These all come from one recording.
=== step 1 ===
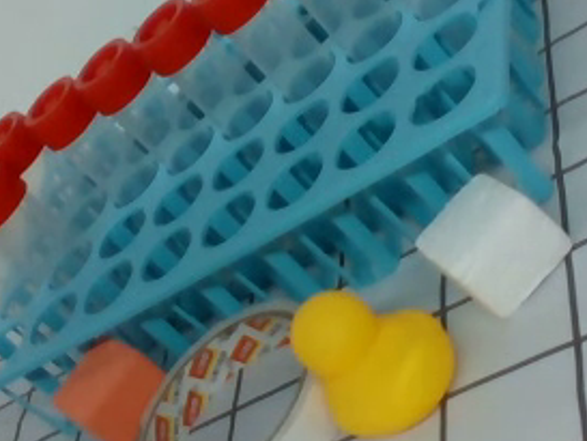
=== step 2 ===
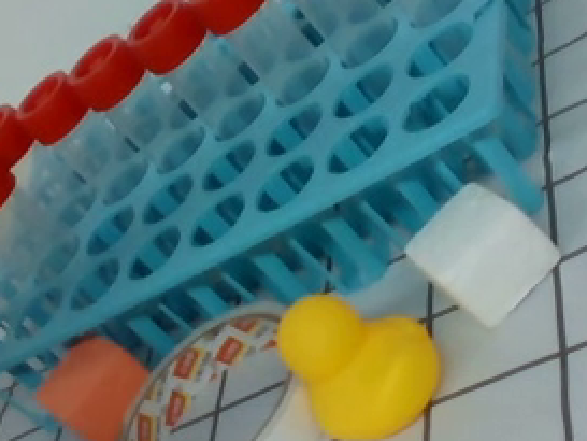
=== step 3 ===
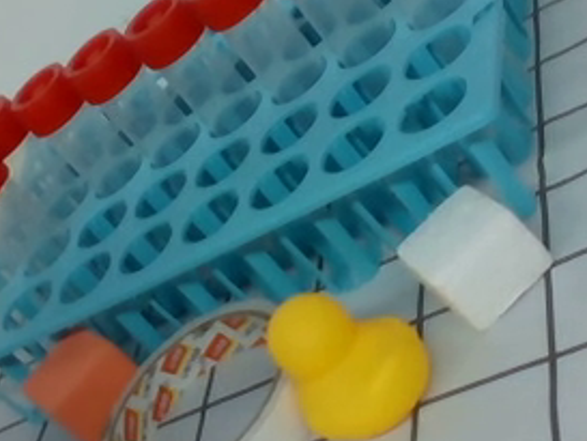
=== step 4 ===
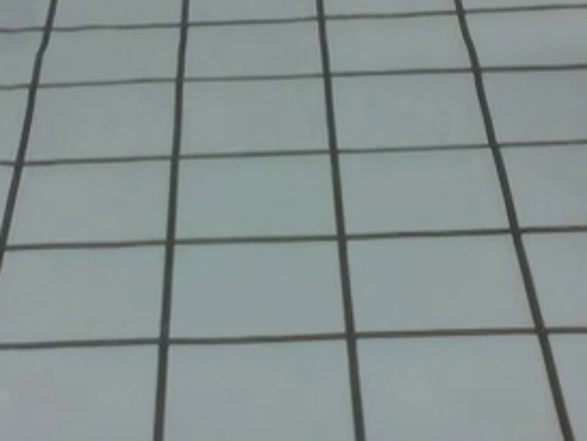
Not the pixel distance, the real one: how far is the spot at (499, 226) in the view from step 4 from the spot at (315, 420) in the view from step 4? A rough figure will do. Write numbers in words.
eighty-six millimetres

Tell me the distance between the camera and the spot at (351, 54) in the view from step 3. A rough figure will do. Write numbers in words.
four hundred seventy-six millimetres

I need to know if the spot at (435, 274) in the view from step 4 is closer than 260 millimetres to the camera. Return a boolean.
false

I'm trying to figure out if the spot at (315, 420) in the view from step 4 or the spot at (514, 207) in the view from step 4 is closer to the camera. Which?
the spot at (315, 420) in the view from step 4

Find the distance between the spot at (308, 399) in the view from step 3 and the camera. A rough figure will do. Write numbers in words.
three hundred ninety-nine millimetres

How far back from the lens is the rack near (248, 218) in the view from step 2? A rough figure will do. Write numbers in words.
four hundred forty-eight millimetres

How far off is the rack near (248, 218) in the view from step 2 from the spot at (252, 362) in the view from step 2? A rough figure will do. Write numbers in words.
fifty-five millimetres

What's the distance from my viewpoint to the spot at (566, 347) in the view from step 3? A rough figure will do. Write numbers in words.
three hundred seventy-nine millimetres

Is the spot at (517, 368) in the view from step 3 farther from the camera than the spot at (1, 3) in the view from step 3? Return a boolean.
false

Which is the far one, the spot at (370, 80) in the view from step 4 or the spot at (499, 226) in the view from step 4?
the spot at (370, 80) in the view from step 4

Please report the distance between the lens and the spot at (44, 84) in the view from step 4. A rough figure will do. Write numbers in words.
four hundred four millimetres

